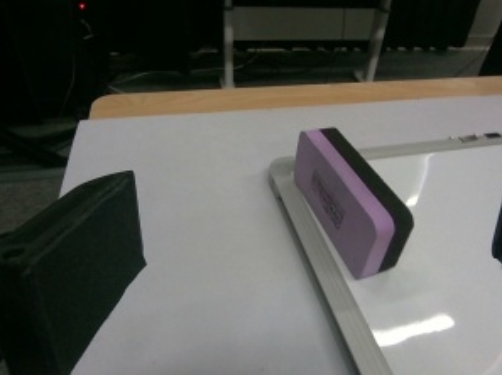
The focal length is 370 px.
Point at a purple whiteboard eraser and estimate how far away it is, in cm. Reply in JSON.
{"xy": [362, 215], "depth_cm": 21.5}
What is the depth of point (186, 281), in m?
0.233
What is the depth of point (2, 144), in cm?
112.7
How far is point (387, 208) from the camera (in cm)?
21.4
